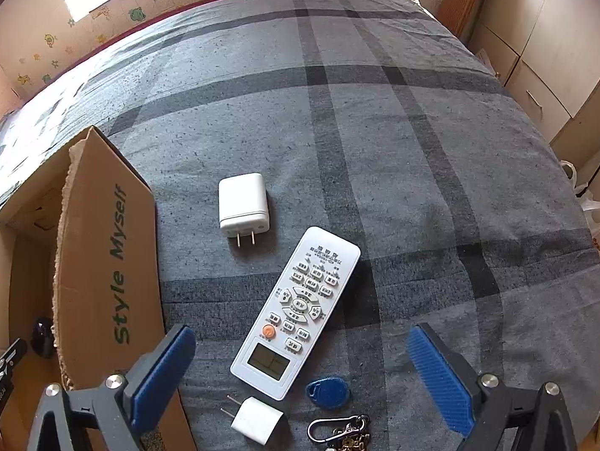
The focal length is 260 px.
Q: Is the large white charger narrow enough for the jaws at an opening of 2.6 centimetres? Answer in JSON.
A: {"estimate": false}
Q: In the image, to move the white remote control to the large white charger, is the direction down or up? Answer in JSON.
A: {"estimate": "up"}
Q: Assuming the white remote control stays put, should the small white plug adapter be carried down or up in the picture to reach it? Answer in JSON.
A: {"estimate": "up"}
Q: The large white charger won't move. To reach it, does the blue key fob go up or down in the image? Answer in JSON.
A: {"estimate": "up"}
